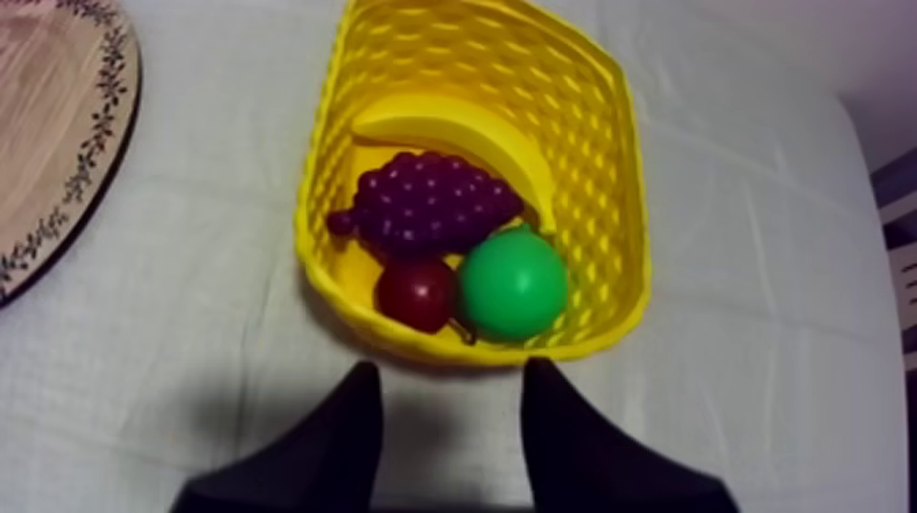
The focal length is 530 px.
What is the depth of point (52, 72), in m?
0.285
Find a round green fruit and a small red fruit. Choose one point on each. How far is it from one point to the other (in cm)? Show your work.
Round green fruit: pixel (513, 283), depth ≈ 29.4 cm
Small red fruit: pixel (416, 292), depth ≈ 29.1 cm
Difference across the image ≈ 5.4 cm
Depth difference = 29.4 − 29.1 = 0.3 cm
Distance = √(difference across the image² + depth difference²) = √(5.4² + 0.3²) = 5.4 cm
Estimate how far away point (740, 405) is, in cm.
38.6
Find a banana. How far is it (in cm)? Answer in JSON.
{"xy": [466, 135], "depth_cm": 36.1}
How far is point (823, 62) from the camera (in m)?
0.592
